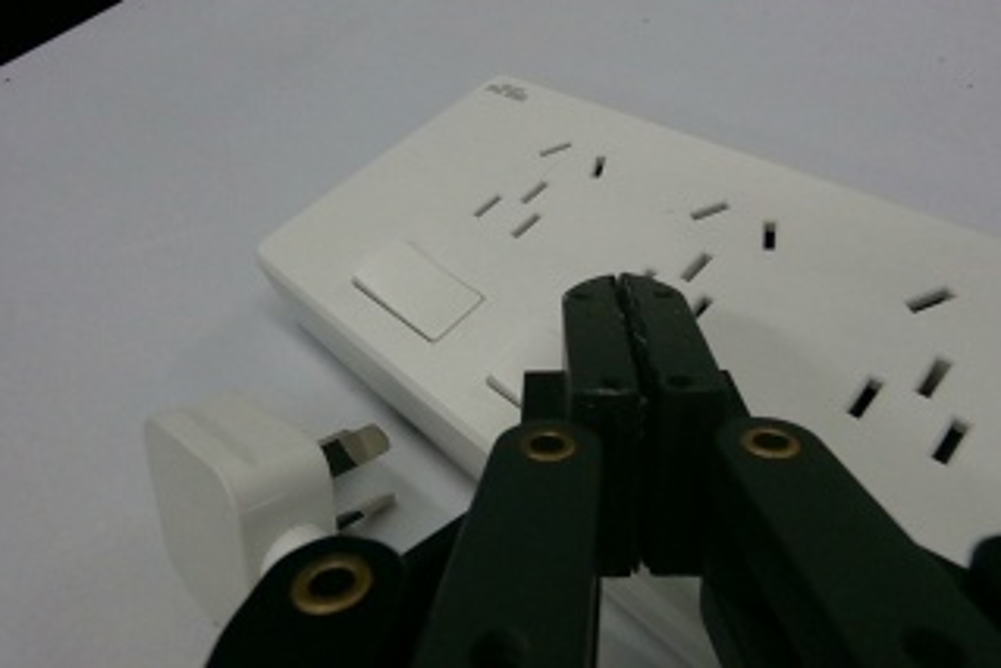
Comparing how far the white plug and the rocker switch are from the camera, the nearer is the white plug.
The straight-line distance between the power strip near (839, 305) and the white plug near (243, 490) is 10 cm.
